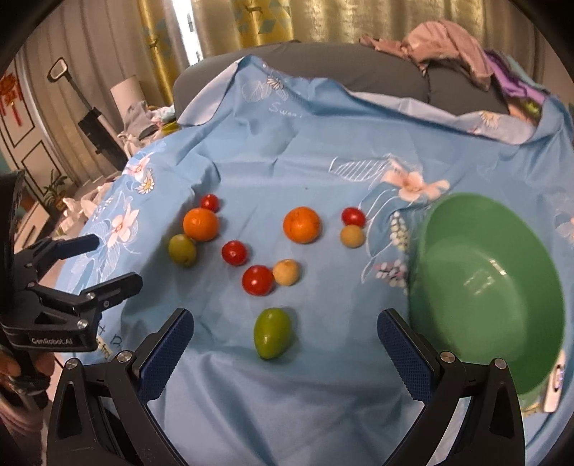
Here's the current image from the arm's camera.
**Question:** Is point (365, 201) more than 100 millimeters from where the picture was taken? Return JSON.
**Answer:** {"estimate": true}

**Question:** Distance of point (366, 101) from the lens, in mm? Return JSON.
**Answer:** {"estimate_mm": 423}

**Question:** Determine whether point (404, 153) is positioned at a distance of less than 200 millimeters from the camera. Return JSON.
**Answer:** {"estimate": false}

**Question:** Estimate the distance between the camera and point (173, 400). [mm] Return JSON.
**Answer:** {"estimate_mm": 147}

**Question:** Point (218, 299) vs point (164, 333): is the first one farther from the camera? Return JSON.
**Answer:** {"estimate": true}

**Question:** camera to point (144, 112) distance pls
[mm] Return JSON.
**Answer:** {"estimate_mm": 548}

**Question:** how far between point (218, 299) and point (173, 400)
[mm] Return JSON.
**Answer:** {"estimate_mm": 119}

